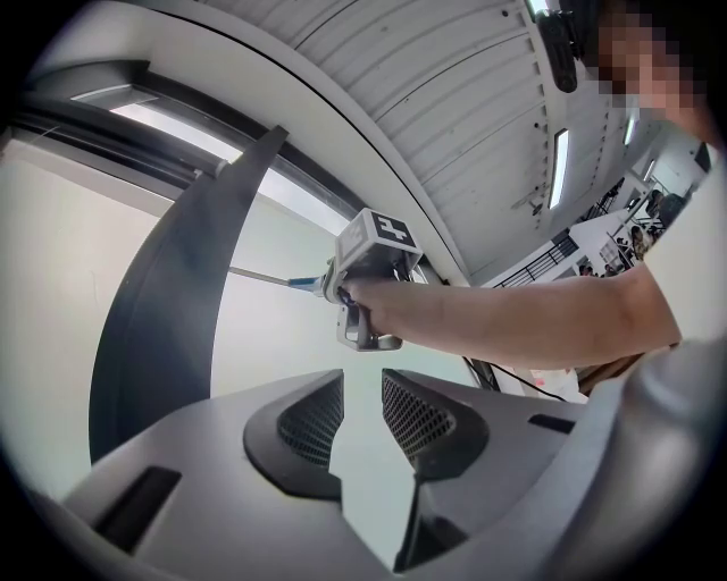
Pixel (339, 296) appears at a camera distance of 8.3in.
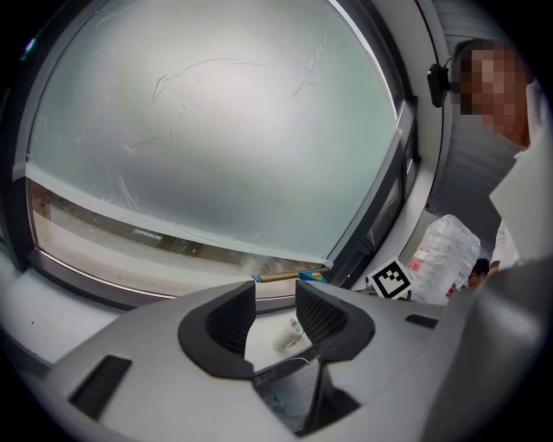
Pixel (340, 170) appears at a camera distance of 22.3in.
